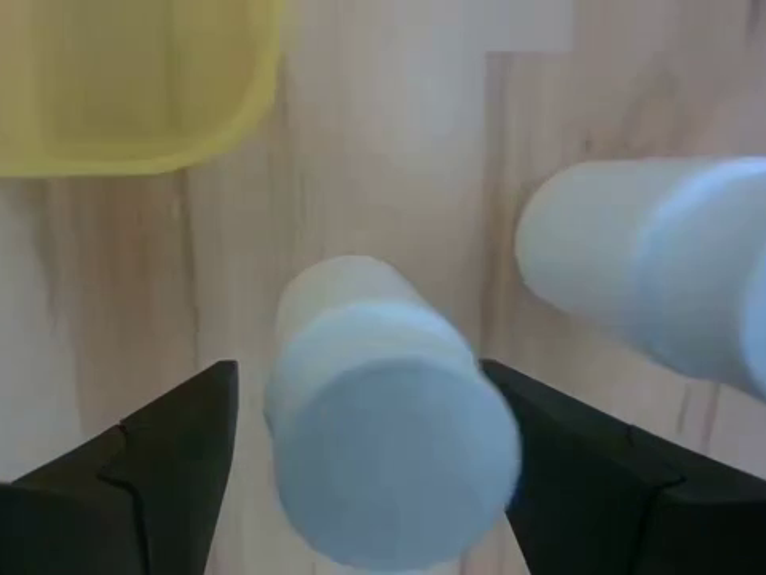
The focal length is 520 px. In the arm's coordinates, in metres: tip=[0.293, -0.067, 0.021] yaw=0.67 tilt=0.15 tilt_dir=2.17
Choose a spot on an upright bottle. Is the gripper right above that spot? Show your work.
Upright bottle: pixel (393, 419)
Going straight down, the gripper lands at: (358, 380)
Gap right in the picture ≈ 0.001 m
Gap up in the picture ≈ 0.008 m (measured in the arm's xy plane; from this camera angle, the point appears below the landing spot)
Picture right, in the arm's axes = (cos(yaw), sin(yaw)) = (cos(0.67), sin(0.67)) = (0.784, 0.621)
Picture up, in the arm's axes = (-sin(yaw), cos(yaw)) = (-0.621, 0.784)
Move = gap right × picture right + gap up × picture up = 0.001 × (0.784, 0.621) + 0.008 × (-0.621, 0.784) = (-0.004, 0.007) m
New position = tip + move = (0.293, -0.067) + (-0.004, 0.007) = (0.289, -0.060) m
Length of the move = √((-0.004)² + 0.007²) = 0.008 m
Lined up (within 0.02 m)? 0.008 < 0.02, so yes
